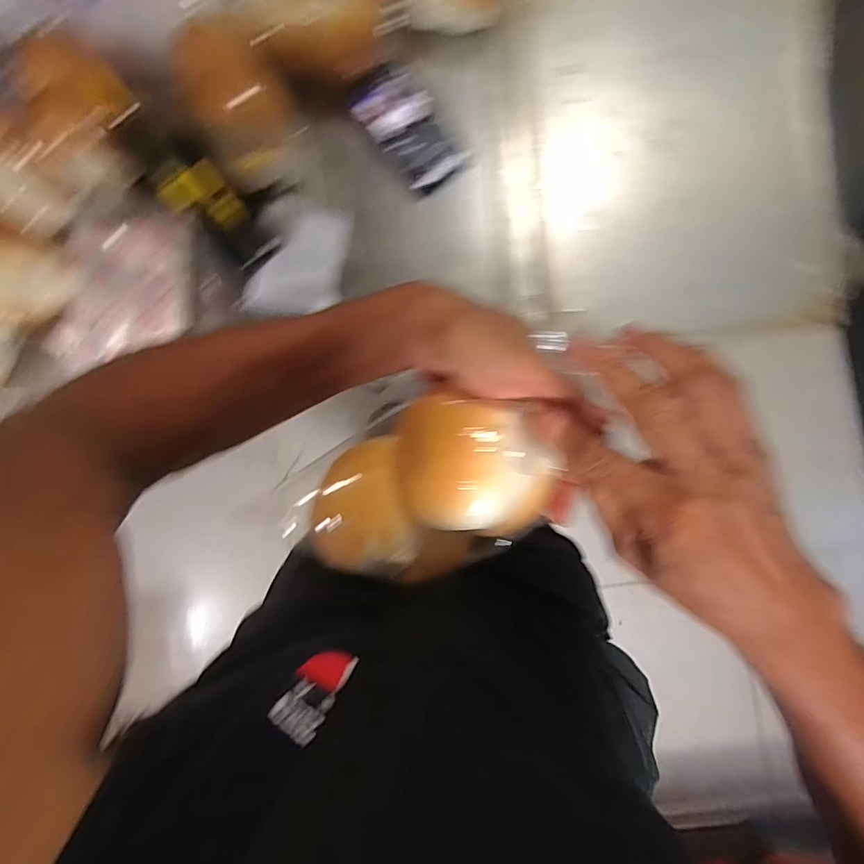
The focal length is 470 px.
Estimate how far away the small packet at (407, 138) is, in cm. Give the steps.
Opposite edges: (366, 75), (450, 178)
Actual size ≈ 16.2 cm
Size in pixels = √((450 − 366)² + (178 − 75)²) = 133 px
Depth = focal length × actual size ÷ size in pixels = 470 × 16.2 ÷ 133 = 57.2 cm
